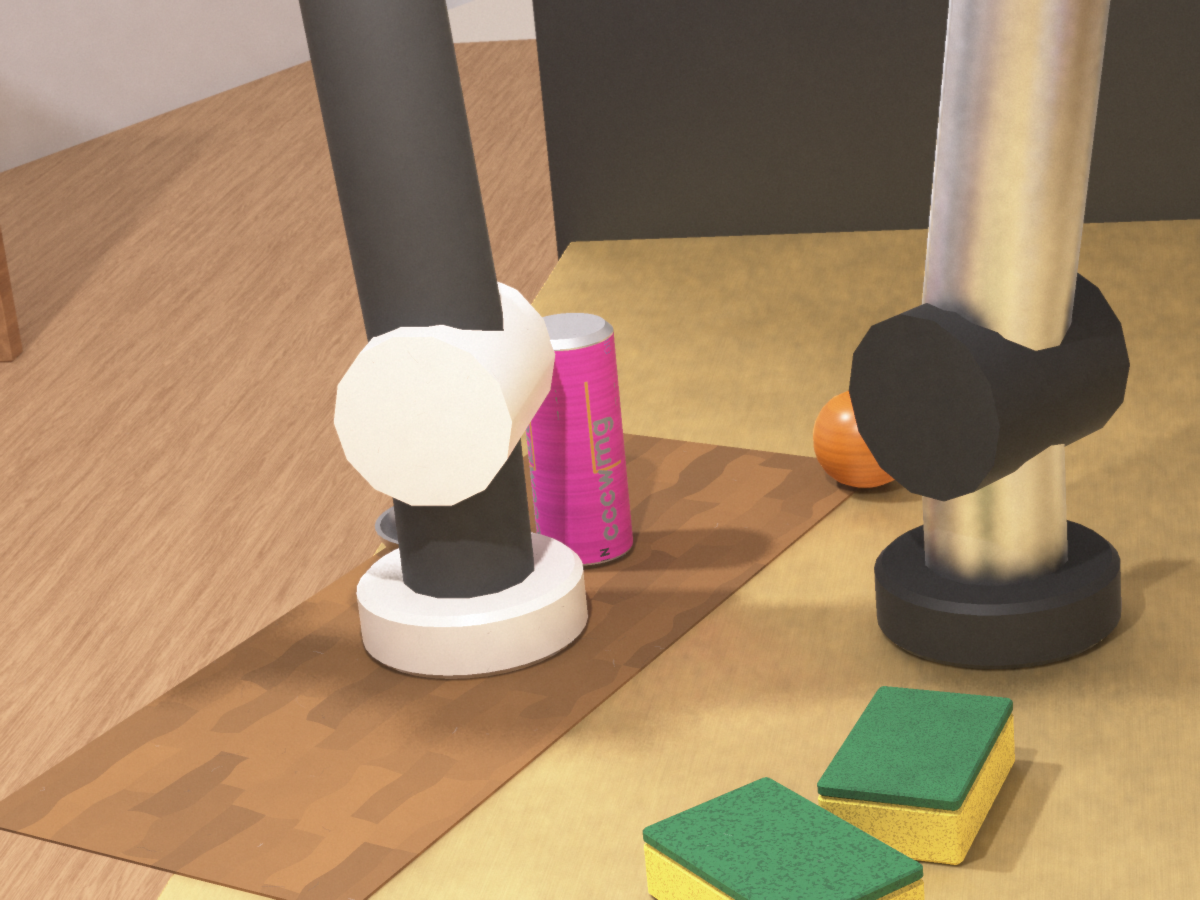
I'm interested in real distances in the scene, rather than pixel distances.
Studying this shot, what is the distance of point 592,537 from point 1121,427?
0.353 metres

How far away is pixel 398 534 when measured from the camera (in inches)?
52.77

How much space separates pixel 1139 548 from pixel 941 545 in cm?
15.8

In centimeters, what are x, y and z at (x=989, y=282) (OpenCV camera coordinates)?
(18.3, -7.9, 122.5)

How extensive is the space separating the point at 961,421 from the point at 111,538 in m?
2.184

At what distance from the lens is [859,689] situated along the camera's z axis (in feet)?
4.175

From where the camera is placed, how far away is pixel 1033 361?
1.238m

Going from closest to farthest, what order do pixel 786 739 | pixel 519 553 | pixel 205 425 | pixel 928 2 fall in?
1. pixel 786 739
2. pixel 519 553
3. pixel 928 2
4. pixel 205 425

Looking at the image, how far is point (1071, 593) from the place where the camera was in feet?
4.175

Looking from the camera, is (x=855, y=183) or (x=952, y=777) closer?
(x=952, y=777)

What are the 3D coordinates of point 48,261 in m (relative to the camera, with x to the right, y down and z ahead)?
(-0.951, -0.325, 4.493)

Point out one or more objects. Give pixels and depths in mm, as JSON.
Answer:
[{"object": "can", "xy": [581, 445], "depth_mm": 1405}]

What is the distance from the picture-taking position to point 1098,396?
127.5 centimetres

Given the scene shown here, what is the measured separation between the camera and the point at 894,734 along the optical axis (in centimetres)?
115.6

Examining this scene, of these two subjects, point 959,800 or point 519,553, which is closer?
point 959,800

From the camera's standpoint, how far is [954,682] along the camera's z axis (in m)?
1.270

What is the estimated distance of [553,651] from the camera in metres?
1.330

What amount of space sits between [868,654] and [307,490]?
6.961ft
